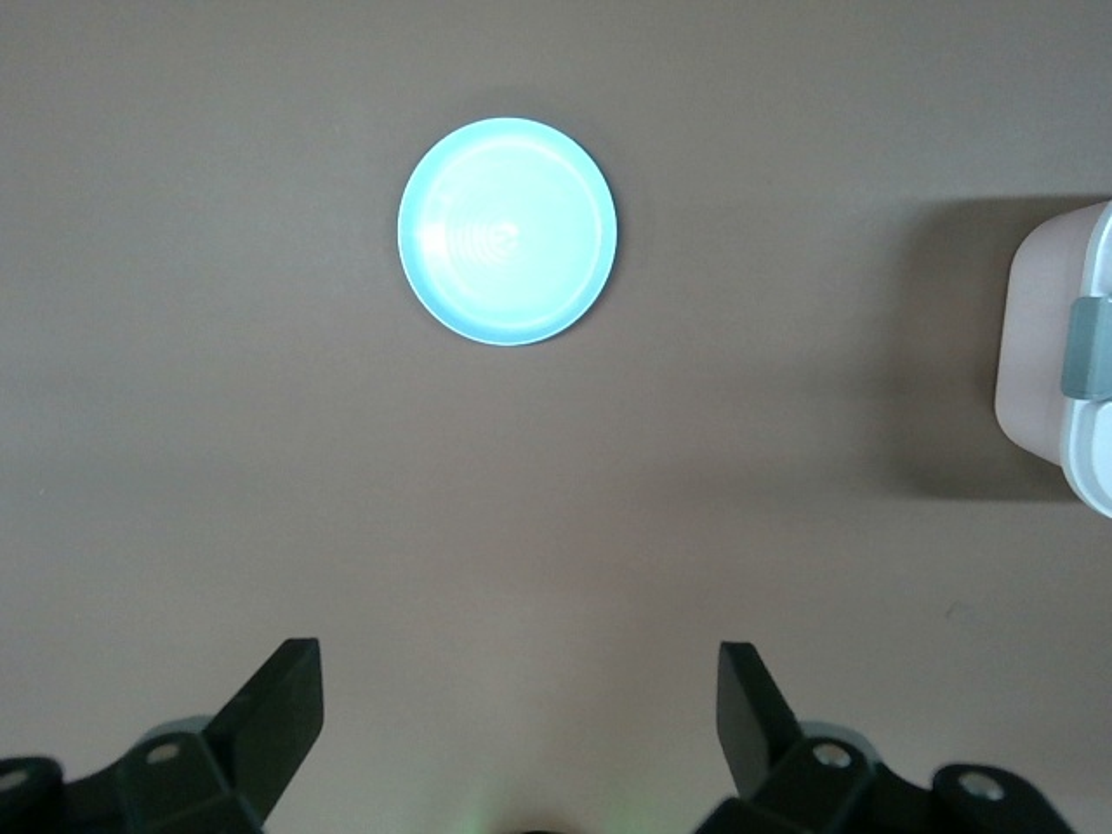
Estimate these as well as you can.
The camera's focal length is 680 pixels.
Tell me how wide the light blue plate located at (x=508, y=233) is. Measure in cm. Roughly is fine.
About 19cm
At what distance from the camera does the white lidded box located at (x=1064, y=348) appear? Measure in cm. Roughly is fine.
About 46cm
